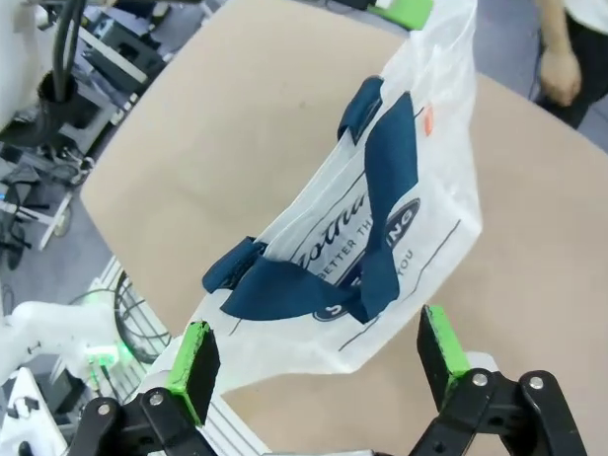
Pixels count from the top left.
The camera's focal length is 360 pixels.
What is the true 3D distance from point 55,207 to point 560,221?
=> around 100.4 inches
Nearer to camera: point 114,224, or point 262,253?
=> point 262,253
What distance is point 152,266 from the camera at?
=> around 22.1 inches
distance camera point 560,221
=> around 14.2 inches
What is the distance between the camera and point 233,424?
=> around 21.1 inches
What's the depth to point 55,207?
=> around 78.6 inches
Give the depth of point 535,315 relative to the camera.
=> around 13.4 inches
